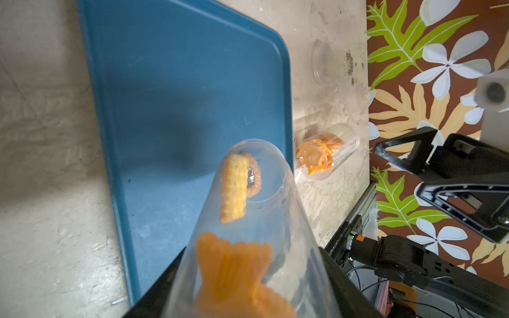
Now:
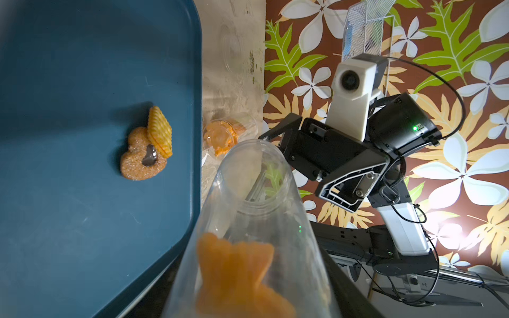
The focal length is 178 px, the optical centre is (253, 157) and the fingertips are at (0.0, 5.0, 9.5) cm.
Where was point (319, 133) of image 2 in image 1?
[465, 150]
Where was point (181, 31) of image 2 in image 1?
[271, 68]
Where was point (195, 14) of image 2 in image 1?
[283, 47]
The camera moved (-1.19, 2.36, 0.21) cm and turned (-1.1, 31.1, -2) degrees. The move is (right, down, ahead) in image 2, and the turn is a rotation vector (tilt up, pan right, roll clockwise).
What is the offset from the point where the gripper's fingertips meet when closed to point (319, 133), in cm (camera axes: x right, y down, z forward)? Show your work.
Same point in image 1: (465, 150)
Lens distortion: small, but non-square pixels can throw off triangulation
Depth ≈ 23.3 cm
Right of the camera ≈ 8.6 cm
Down from the camera ≈ -2.8 cm
Offset = (right, down, depth) − fingertips = (8.6, -2.8, 23.3) − (0.0, 5.0, 9.5) = (8.6, -7.8, 13.8) cm
Between the fingers? no
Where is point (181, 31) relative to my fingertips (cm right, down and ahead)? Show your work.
Same point in image 1: (271, 68)
Lens distortion: small, but non-square pixels can throw off triangulation
Depth ≈ 21.7 cm
Right of the camera ≈ -8.8 cm
Down from the camera ≈ -14.3 cm
Offset = (right, down, depth) − fingertips = (-8.8, -14.3, 21.7) − (0.0, 5.0, 9.5) = (-8.8, -19.3, 12.2) cm
Between the fingers? no
